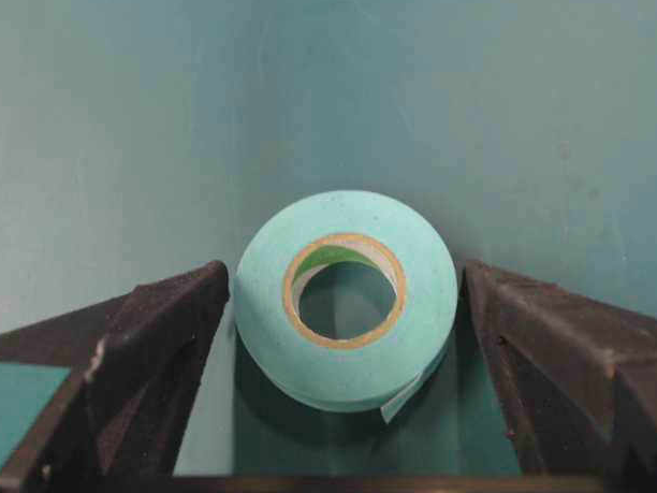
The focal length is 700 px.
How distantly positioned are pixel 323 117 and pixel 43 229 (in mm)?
86

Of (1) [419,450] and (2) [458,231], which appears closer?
(1) [419,450]

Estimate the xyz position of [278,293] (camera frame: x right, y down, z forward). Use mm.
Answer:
(-12, 11, 167)

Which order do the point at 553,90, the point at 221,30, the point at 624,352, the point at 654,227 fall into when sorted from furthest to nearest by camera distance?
the point at 221,30 > the point at 553,90 > the point at 654,227 > the point at 624,352

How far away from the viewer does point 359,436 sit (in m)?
0.16

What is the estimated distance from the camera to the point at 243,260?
0.562ft

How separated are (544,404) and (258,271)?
7.5 cm

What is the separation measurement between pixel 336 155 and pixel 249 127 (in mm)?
28

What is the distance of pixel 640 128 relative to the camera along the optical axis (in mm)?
188

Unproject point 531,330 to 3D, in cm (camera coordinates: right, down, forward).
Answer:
(3.3, 1.4, 11.3)

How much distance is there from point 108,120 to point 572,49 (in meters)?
0.14

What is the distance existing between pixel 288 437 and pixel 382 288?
44 mm

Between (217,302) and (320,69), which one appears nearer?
(217,302)

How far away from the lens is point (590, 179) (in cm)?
18.3

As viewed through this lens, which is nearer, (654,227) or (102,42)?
(654,227)

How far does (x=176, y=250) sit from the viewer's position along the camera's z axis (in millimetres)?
189

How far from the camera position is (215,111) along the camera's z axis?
8.16 inches

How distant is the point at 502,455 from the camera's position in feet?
0.51

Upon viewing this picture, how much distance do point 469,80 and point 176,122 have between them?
0.09 metres

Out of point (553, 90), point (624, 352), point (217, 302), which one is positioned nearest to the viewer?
point (624, 352)

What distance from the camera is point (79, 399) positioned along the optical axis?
0.276 feet

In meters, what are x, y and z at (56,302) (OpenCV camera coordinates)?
(-0.073, 0.015, 0.186)

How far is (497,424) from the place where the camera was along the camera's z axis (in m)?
0.16
